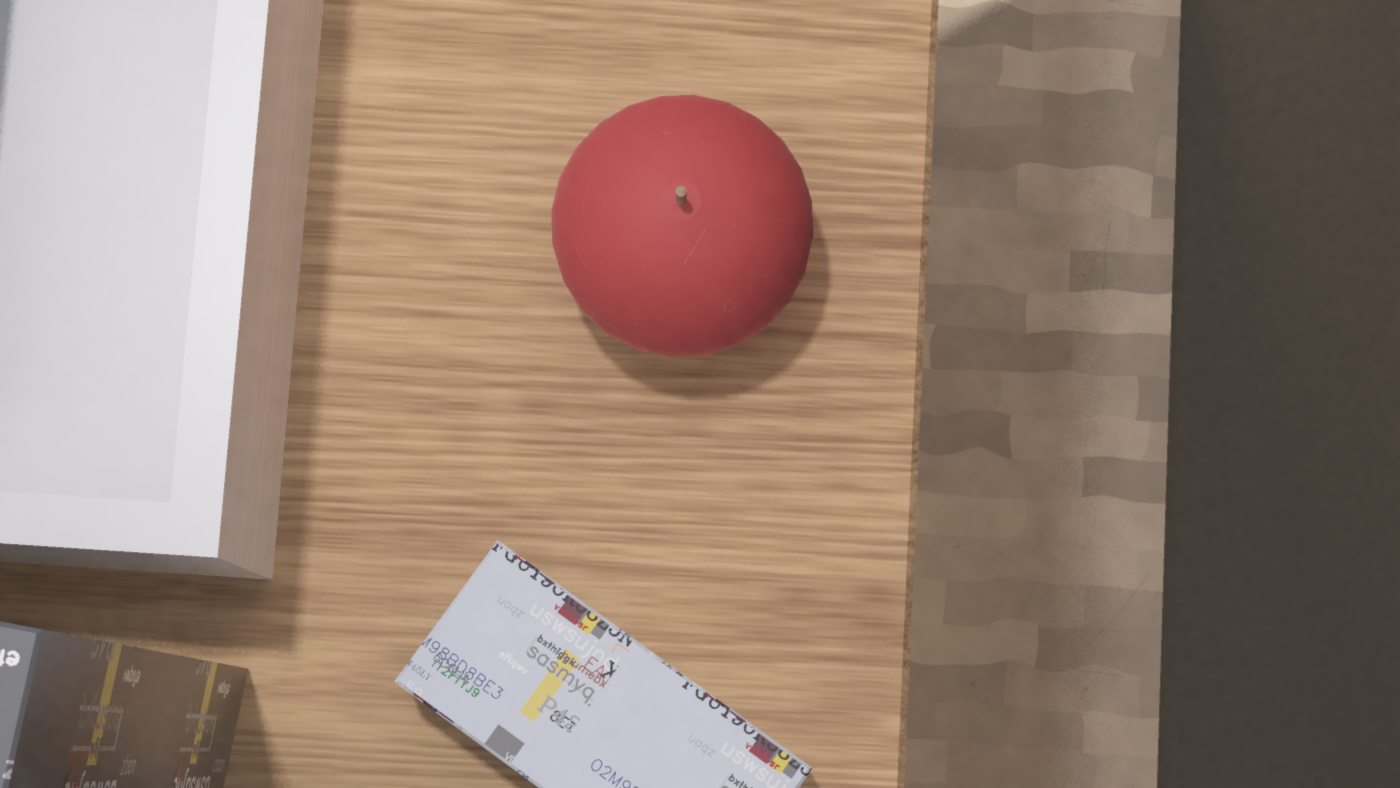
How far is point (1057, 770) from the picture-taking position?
149.4cm

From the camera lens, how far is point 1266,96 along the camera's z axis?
4.221 feet

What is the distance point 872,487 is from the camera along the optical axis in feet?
2.174

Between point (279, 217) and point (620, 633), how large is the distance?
131 mm

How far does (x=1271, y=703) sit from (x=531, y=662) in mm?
655

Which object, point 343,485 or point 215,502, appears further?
point 343,485

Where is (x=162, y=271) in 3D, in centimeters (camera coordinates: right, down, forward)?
(-13.8, -3.1, 66.8)

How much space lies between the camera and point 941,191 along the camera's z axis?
1.540 m

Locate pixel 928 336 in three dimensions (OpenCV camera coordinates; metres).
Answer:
(0.134, -0.034, 1.528)

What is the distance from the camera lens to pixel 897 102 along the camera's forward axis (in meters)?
0.677

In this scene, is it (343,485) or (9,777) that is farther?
(343,485)

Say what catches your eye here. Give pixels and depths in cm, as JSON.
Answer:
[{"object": "box", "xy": [579, 694], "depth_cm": 62.4}]

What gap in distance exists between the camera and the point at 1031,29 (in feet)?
5.097

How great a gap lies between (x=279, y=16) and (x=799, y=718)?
215 millimetres

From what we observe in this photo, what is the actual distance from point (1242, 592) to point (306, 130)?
73.3 centimetres

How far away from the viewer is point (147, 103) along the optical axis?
2.211 feet

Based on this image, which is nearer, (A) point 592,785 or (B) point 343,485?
(A) point 592,785

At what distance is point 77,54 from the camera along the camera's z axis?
26.60 inches
